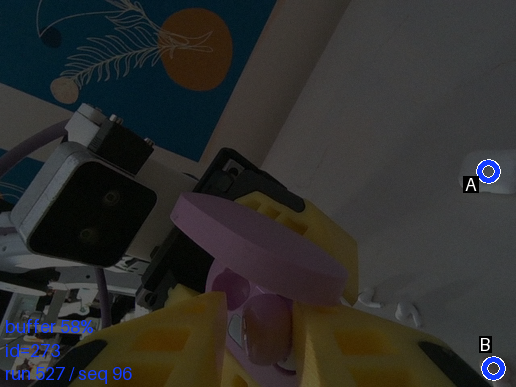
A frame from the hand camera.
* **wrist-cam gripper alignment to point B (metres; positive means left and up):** -0.203, -0.185
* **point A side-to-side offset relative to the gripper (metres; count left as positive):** -0.227
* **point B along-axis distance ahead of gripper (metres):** 0.109
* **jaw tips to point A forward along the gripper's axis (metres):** 0.223
